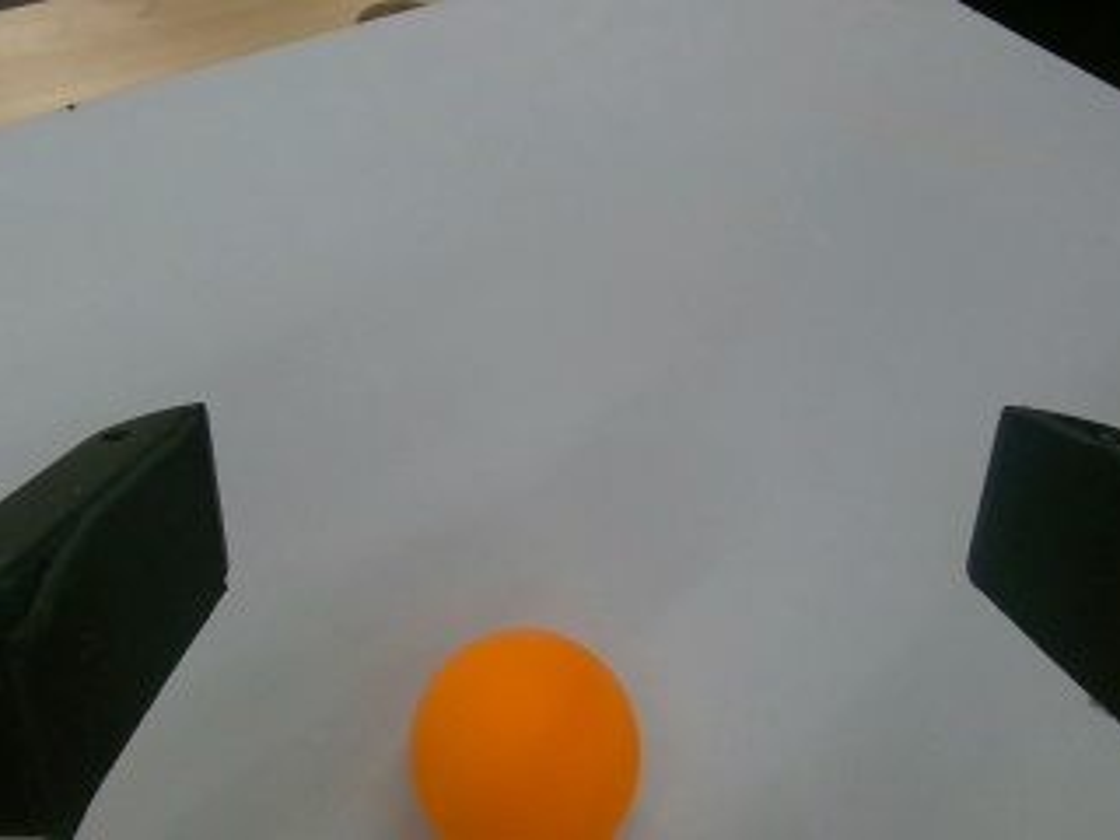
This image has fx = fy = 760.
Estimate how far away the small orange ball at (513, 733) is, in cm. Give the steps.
True span ≈ 3.8 cm
Edges: (411, 733), (638, 733)
Apparent span = 638 − 411 = 227 px
Depth = focal length × true span / apparent span = 760 × 3.8 / 227 = 12.7 cm
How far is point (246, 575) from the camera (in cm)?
16.4
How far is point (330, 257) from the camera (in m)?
0.222
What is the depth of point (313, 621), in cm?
16.1
